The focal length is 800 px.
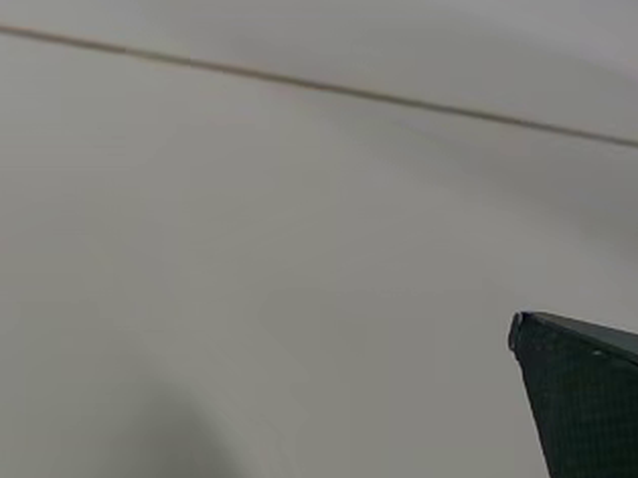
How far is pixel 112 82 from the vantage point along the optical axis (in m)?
0.24

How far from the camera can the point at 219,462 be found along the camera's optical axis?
0.13 m

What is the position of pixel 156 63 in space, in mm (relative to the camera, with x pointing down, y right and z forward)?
(-57, -53, 259)

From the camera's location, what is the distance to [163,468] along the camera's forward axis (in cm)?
12.8

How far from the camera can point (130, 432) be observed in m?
0.13

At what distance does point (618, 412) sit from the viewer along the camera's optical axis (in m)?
0.08

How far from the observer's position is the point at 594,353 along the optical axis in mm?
90

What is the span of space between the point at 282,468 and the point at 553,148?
0.583 feet

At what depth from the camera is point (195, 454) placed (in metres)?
0.13

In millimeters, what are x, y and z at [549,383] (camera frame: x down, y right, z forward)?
(17, 27, 100)

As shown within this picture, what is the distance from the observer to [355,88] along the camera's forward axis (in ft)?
0.92

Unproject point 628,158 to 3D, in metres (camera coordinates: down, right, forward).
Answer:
(-0.026, 0.100, 0.285)

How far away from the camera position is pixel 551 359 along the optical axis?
0.10 m
